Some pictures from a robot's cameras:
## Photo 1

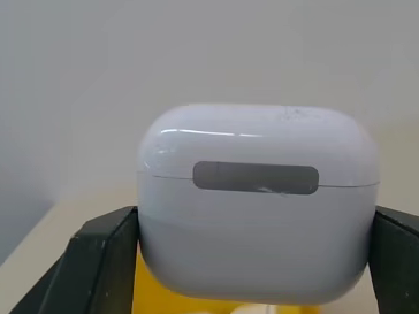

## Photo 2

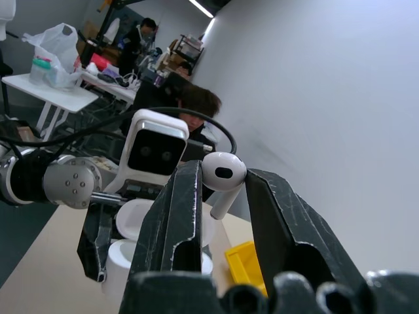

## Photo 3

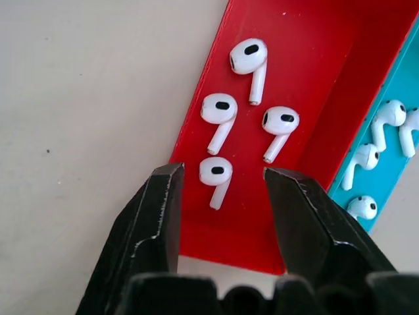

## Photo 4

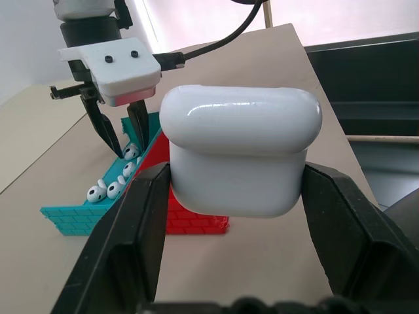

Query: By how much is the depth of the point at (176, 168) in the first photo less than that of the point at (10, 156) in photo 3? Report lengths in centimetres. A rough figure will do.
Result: 3 cm.
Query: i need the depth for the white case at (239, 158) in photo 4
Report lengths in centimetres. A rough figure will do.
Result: Around 9 cm.
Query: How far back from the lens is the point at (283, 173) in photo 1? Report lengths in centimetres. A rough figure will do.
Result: Around 9 cm.
